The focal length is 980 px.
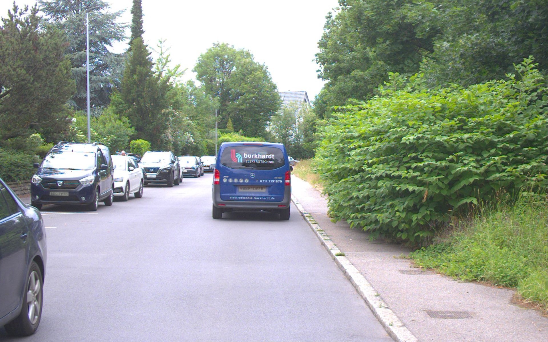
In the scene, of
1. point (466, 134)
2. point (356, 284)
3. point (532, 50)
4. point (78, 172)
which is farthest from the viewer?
point (78, 172)

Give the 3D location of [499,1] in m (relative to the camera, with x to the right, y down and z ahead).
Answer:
(4.42, -3.21, 19.02)

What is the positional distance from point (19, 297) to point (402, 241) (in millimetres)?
9532

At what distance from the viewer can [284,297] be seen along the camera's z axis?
10.7 meters

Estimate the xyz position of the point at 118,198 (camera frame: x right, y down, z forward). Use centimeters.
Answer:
(-447, 90, 2838)

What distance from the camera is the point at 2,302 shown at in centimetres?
704

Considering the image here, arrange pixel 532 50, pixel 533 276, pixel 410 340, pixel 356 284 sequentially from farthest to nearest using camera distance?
pixel 532 50, pixel 356 284, pixel 533 276, pixel 410 340

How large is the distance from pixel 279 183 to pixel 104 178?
18.3 feet

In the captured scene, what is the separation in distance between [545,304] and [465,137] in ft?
15.8

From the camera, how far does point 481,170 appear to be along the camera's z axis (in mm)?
13425

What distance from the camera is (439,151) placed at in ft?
46.1

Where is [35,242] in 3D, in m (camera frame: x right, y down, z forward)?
(-1.91, 0.60, 7.88)

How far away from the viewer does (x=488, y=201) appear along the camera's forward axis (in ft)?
44.9

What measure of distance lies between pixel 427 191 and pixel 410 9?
15943 mm

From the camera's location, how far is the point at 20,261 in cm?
744

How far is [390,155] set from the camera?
1508cm

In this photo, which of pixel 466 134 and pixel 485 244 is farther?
pixel 466 134

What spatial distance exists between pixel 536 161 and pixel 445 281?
3072 millimetres

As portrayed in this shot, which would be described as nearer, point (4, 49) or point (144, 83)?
point (4, 49)

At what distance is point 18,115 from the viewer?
117 ft

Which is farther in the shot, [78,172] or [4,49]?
[4,49]

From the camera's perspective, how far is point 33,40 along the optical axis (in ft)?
97.1

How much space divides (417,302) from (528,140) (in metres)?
5.15
